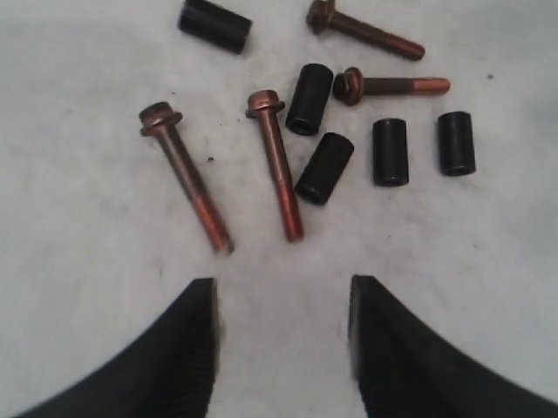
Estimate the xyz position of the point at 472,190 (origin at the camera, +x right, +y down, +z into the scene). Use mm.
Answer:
(112, 0, 252)

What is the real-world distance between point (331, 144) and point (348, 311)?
0.082 meters

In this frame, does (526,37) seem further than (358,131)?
Yes

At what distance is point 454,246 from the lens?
0.785 ft

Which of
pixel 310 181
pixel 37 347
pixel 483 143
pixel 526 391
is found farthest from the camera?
pixel 483 143

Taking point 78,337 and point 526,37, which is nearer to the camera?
point 78,337

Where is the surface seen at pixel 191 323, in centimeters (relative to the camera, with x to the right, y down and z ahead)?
(-1.9, 2.8, 9.1)

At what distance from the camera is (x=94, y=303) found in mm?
179

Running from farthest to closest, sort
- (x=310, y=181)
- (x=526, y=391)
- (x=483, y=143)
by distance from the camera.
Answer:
(x=483, y=143) > (x=310, y=181) > (x=526, y=391)

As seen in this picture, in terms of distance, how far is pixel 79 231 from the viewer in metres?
0.182

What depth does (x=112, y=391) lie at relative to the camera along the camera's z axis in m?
0.068

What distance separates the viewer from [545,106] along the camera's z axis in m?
0.286

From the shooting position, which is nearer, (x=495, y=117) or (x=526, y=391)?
(x=526, y=391)

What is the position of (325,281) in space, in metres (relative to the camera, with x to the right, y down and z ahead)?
(0.023, 0.045, 0.212)

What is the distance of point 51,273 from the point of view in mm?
176

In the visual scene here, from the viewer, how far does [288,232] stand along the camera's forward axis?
20.7 centimetres

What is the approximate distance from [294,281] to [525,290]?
139 mm

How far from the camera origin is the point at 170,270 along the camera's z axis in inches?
7.50

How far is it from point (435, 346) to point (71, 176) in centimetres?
16.2

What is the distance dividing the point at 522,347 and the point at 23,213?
0.257 metres

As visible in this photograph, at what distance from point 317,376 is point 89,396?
0.152 metres

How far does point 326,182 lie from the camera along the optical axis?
208mm

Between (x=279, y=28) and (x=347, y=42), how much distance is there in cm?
4.1
